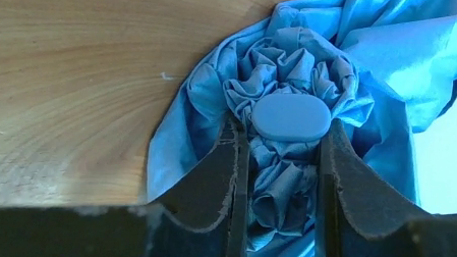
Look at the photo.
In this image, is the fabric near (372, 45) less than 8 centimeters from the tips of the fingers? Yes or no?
Yes

